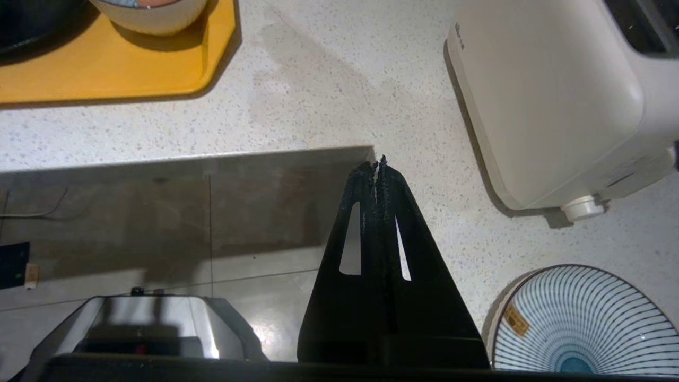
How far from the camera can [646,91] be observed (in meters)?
0.191

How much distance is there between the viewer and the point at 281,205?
131.5cm

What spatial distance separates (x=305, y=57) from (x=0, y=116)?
28.3cm

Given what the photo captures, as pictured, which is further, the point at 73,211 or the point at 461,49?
the point at 73,211

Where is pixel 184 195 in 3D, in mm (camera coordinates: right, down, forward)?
(-589, 12, 1288)

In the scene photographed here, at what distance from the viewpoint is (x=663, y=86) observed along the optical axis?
0.634 feet

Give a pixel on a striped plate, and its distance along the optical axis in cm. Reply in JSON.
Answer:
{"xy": [578, 323], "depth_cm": 26.9}

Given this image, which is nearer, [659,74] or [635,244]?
[659,74]

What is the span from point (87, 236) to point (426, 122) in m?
1.305

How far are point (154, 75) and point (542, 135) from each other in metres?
0.354

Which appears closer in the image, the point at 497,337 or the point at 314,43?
the point at 497,337

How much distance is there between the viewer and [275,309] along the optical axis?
3.534ft

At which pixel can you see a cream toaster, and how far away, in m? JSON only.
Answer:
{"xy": [551, 96], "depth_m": 0.246}

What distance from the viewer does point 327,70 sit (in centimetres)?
35.9

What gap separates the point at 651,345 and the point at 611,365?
39 mm

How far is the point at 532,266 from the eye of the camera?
31.9cm

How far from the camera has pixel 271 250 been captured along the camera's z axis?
122.9 cm

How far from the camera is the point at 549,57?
0.801 ft

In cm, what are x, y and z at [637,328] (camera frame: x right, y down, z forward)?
(24.7, 11.3, 27.6)
